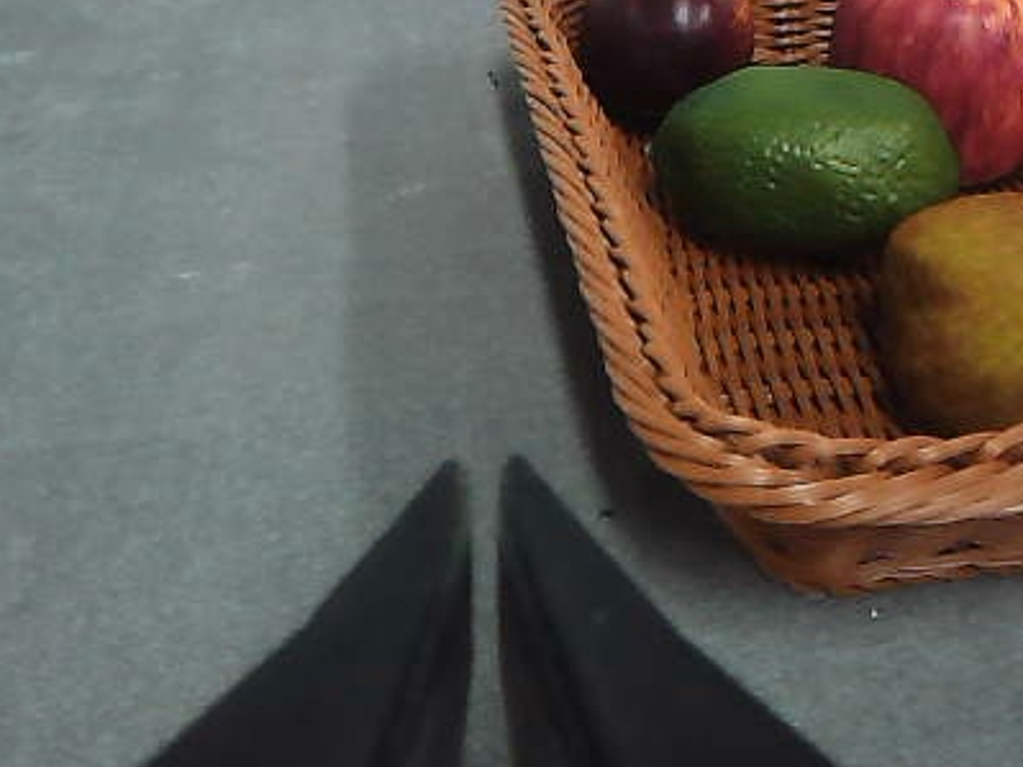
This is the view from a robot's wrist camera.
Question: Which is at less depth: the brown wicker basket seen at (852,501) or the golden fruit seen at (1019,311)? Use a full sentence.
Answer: For the brown wicker basket seen at (852,501) versus the golden fruit seen at (1019,311), closer to the camera is the brown wicker basket.

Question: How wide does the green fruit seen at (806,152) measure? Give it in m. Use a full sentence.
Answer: The true width of the green fruit seen at (806,152) is 0.055m.

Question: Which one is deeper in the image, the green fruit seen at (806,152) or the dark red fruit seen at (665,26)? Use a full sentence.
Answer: Of the dark red fruit seen at (665,26) and the green fruit seen at (806,152), the one farther from the camera is the dark red fruit.

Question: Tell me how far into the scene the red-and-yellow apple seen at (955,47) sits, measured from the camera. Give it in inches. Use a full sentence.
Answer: Along the camera's viewing axis, the red-and-yellow apple seen at (955,47) is 13.4in out.

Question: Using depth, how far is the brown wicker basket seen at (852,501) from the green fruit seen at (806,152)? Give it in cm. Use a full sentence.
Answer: Going straight from the brown wicker basket seen at (852,501) to the green fruit seen at (806,152) covers 13.3cm.

